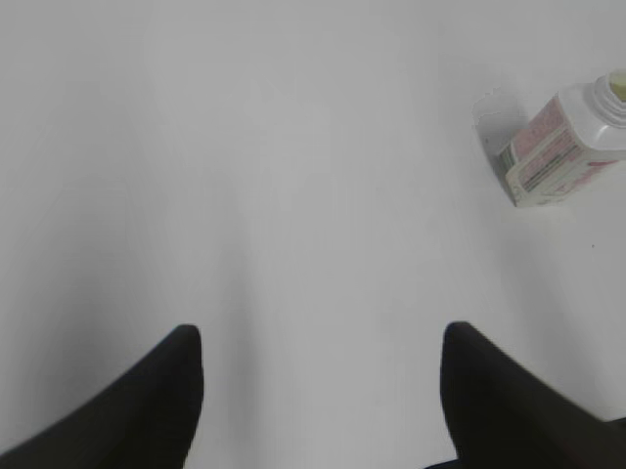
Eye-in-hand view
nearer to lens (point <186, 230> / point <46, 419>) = point <46, 419>
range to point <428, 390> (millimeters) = 308
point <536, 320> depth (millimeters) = 344
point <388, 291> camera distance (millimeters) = 335
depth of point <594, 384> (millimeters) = 329
